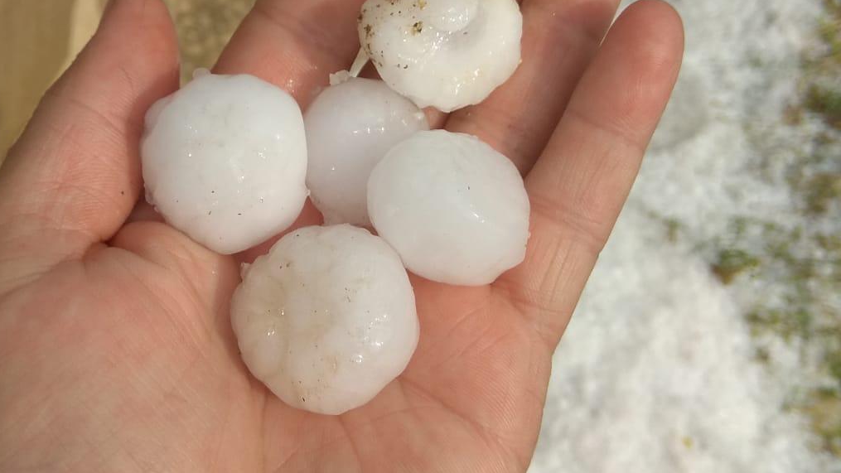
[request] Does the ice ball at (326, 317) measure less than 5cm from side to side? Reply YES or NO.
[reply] YES
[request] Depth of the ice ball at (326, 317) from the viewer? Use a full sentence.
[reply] The range from the camera to the ice ball at (326, 317) is 24.7cm.
